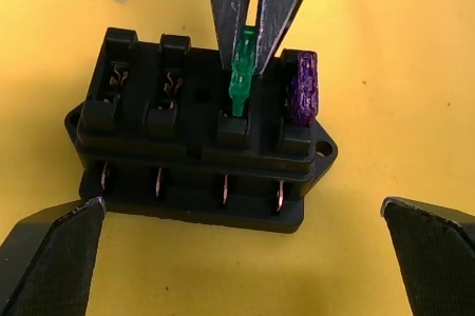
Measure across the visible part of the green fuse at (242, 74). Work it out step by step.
Real size ≈ 2.2 cm
Edge pixels: (238, 116), (247, 25)
Size in pixels = √((247 - 238)² + (116 - 25)²) = 91 px
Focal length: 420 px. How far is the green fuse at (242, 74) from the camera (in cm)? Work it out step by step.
Distance from the camera = focal length × real size / size in pixels = 420 × 2.2 / 91 = 10.2 cm
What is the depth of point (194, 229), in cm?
12.4
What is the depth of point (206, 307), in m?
0.114
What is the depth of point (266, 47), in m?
0.102
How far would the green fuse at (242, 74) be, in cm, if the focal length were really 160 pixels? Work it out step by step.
Distance from the camera = focal length × real size / size in pixels = 160 × 2.2 / 91 = 3.9 cm
